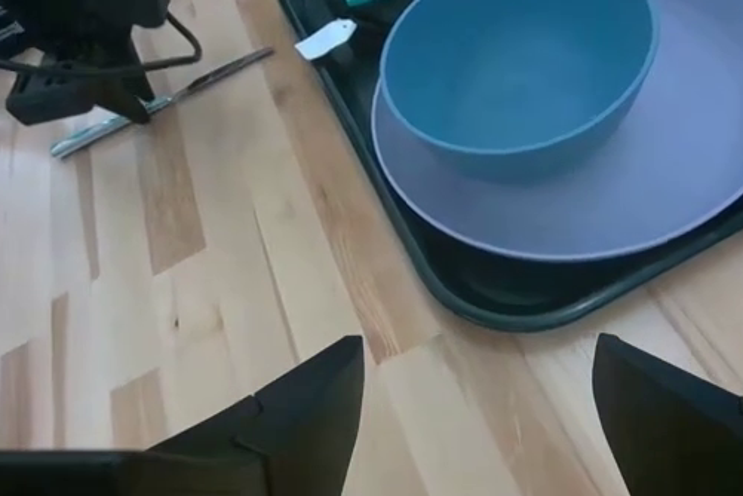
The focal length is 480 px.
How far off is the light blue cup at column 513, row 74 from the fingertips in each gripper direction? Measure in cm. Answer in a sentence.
In the tool frame, the light blue cup at column 513, row 74 is offset from the fingertips by 4.5 cm right, 6.5 cm up and 25.6 cm forward.
